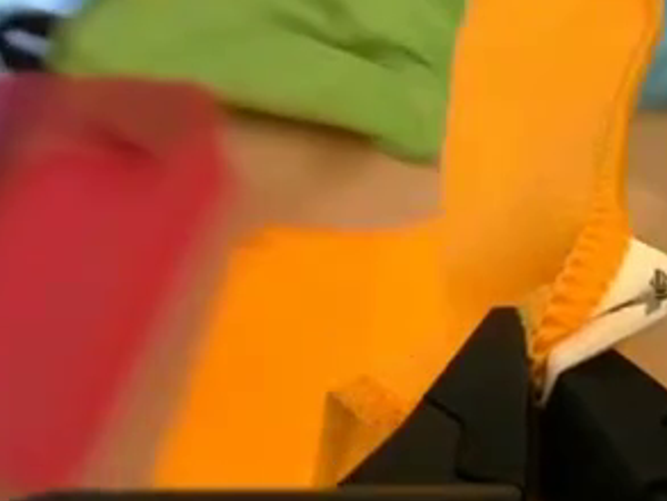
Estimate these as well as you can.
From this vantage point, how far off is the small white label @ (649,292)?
0.091 m.
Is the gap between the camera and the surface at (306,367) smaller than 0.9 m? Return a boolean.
True
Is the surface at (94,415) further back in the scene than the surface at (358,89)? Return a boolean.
False
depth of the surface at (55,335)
0.476 m.
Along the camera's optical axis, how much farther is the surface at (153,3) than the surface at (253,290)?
0.163 m.
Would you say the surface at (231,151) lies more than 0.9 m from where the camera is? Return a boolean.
False
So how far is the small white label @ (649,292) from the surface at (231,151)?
0.473 m.
